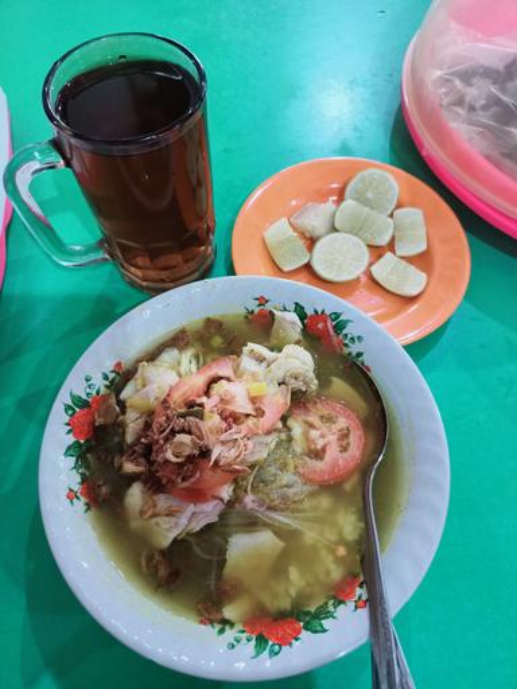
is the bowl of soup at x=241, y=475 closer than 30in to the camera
yes
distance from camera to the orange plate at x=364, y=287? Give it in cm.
It's 50.0cm away.
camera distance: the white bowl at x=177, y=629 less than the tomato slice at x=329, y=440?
yes
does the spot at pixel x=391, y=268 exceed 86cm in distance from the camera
no
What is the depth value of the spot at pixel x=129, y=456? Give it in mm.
That's 403mm.
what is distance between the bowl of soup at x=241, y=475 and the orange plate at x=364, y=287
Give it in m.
About 0.157m.
